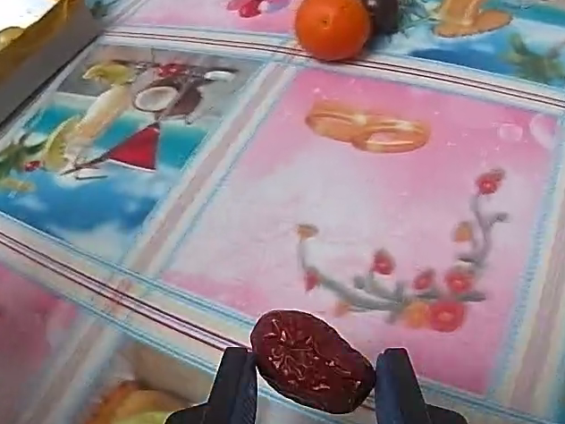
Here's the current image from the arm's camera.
> Would a line sliding down from the top of the photo reach the dark fruit @ (380, 2) before the wrinkled red date? Format: JSON
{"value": "yes"}
> Cutting away the image from the top down, is the wrinkled red date gone before the dark fruit @ (380, 2)? Format: JSON
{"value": "no"}
